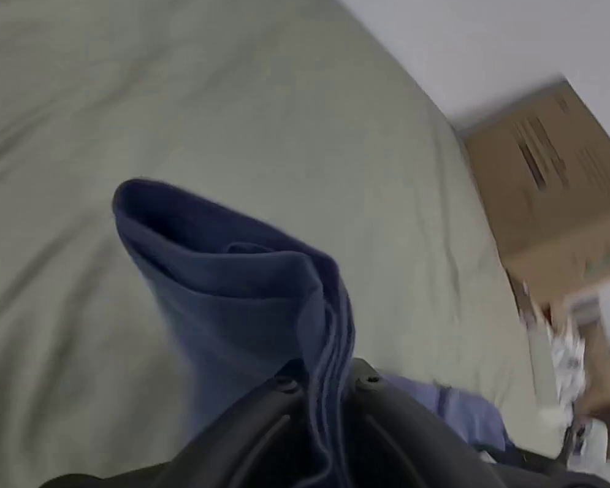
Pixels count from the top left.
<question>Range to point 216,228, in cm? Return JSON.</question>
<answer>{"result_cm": 14.1}</answer>
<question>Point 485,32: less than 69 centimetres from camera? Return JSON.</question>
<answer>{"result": false}</answer>
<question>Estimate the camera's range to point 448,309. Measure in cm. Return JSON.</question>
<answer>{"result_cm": 53.6}</answer>
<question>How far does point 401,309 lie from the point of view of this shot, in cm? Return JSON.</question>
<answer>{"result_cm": 43.6}</answer>
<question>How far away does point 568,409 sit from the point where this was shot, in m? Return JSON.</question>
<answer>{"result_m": 0.755}</answer>
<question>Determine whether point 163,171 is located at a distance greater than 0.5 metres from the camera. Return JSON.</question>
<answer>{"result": false}</answer>
